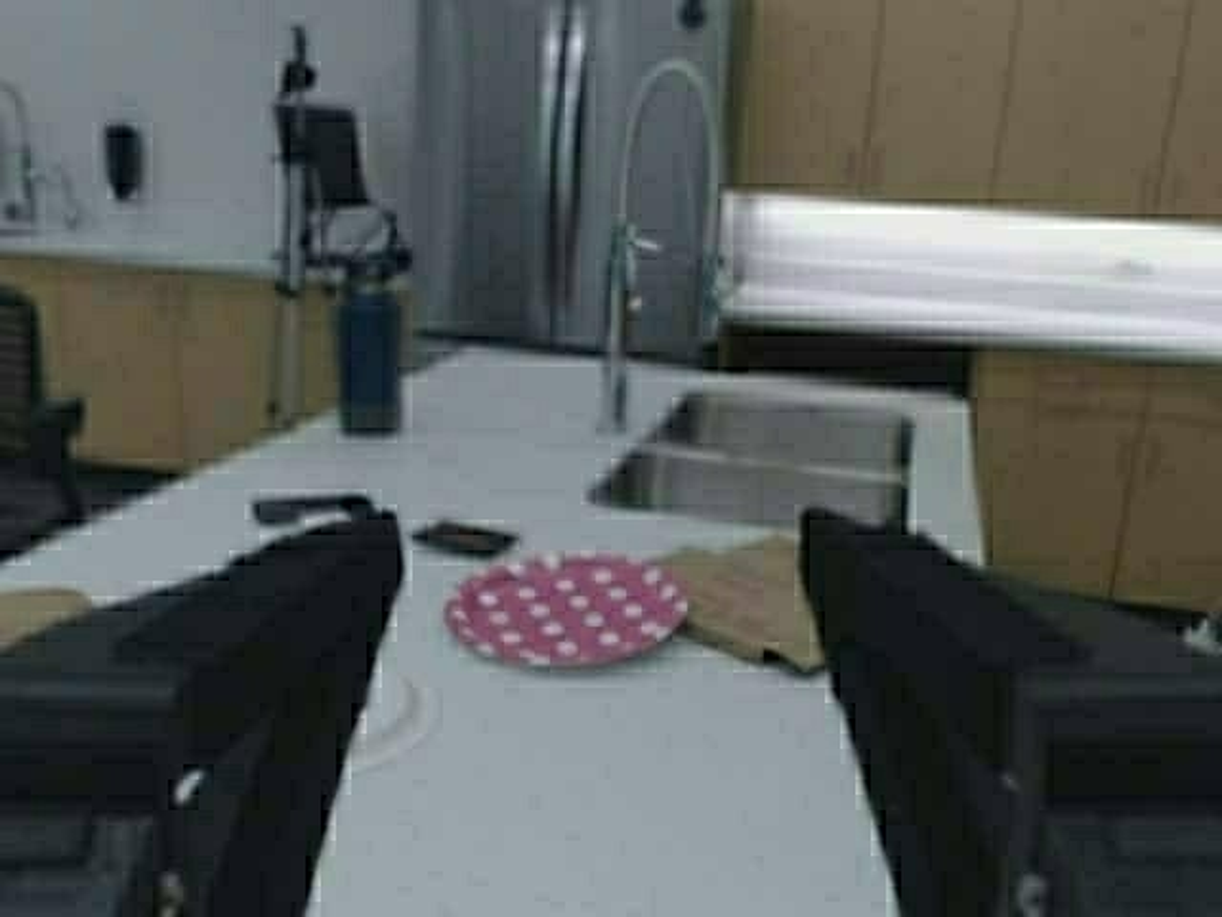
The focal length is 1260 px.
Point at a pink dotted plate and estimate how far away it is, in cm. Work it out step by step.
Location: (564, 612)
Edges: (445, 614), (686, 607)
Apparent size = sqrt((686 - 445)**2 + (614 - 607)**2) = 241 px
Actual size ~ 20.6 cm
Depth = focal length * actual size / apparent size = 1260 * 20.6 / 241 = 107.7 cm
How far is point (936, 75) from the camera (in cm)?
349.3
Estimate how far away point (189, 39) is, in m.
4.134
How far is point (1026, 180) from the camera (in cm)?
349.7
